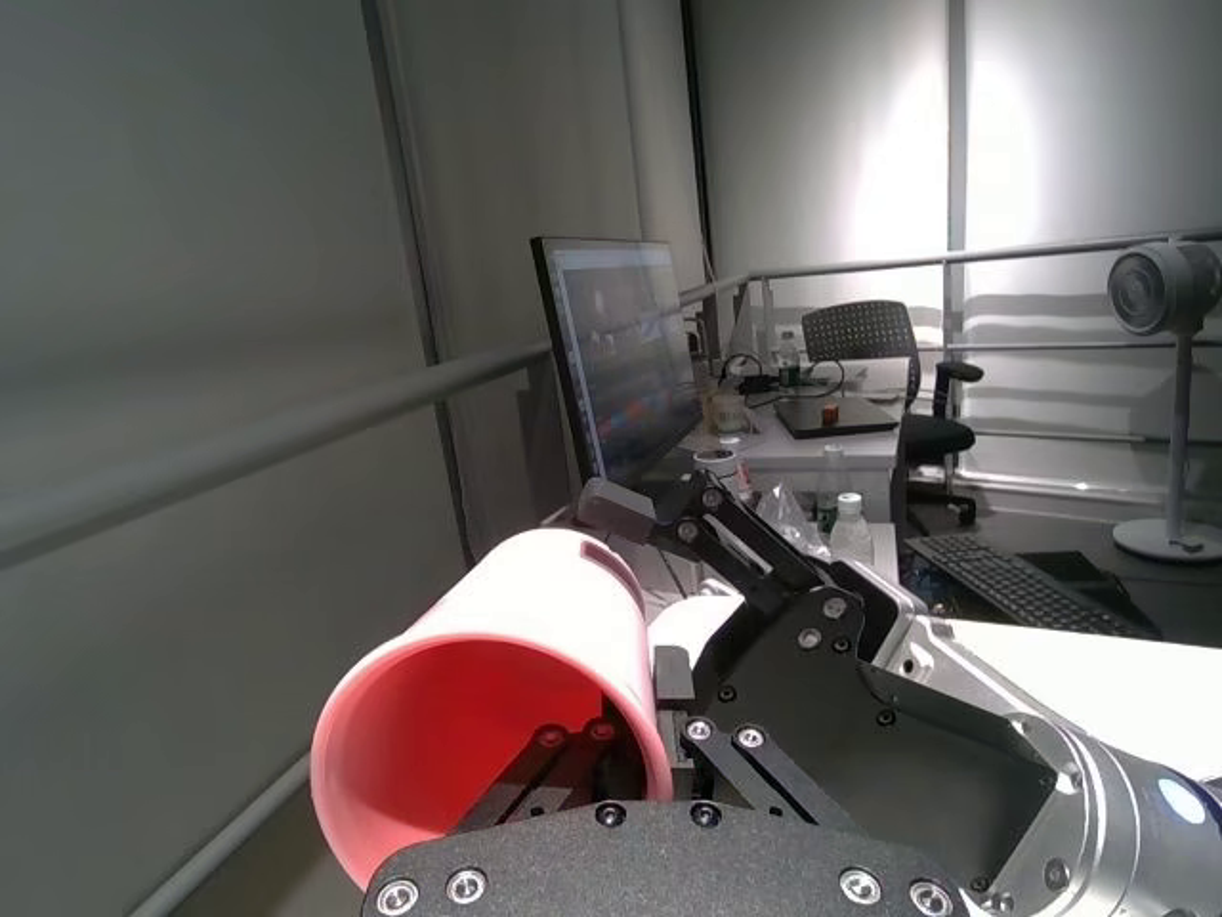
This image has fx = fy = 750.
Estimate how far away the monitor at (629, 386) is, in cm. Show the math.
Real span: about 36.6 cm
Endpoints: (599, 241), (648, 471)
Apparent span = sqrt((648 - 599)^2 + (471 - 241)^2) = 235 px
Depth = focal length * real span / apparent span = 750 * 36.6 / 235 = 116.8 cm
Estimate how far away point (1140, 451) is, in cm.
268.2
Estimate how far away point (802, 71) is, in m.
2.849
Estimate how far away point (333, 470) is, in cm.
110.4
